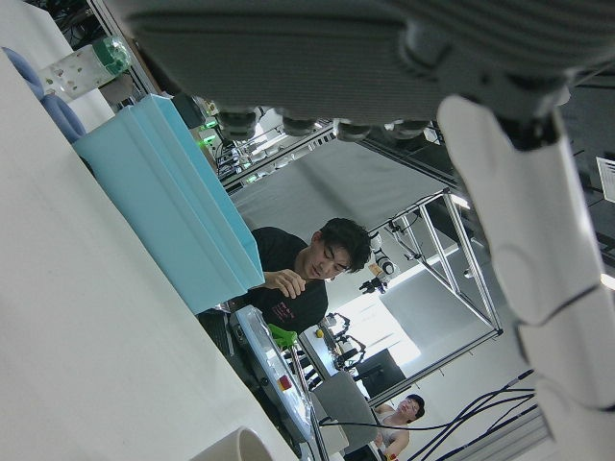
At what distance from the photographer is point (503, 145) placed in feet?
0.239

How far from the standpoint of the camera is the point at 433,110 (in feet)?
0.289

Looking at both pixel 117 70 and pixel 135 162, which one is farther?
pixel 117 70

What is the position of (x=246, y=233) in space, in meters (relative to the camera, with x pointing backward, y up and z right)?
(-0.879, -0.010, -0.124)

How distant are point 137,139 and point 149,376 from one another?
0.312 metres

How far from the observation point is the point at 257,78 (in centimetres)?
8.4

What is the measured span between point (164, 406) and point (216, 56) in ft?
1.467

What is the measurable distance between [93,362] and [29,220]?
14.0 centimetres

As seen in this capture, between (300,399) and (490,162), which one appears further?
(300,399)

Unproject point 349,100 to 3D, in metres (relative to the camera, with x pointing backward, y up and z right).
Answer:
(-0.088, 0.025, 0.008)

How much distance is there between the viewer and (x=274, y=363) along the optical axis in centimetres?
94.5

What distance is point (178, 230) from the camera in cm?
63.8

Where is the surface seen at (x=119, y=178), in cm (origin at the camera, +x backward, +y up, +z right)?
(-60.6, 6.9, -25.8)

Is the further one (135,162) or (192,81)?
(135,162)

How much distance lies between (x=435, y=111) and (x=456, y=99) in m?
0.013

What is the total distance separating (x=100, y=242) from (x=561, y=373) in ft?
1.689

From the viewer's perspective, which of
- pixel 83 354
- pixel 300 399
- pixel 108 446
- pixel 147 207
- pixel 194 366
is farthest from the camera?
pixel 300 399

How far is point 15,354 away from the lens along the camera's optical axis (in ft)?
0.977

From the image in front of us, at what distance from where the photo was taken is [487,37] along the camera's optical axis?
0.062 metres

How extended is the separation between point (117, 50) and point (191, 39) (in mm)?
802

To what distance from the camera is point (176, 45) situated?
0.262 feet

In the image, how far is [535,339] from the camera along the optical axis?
0.084 m

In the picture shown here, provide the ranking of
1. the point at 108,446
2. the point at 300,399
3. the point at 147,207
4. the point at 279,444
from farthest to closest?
the point at 300,399
the point at 279,444
the point at 147,207
the point at 108,446
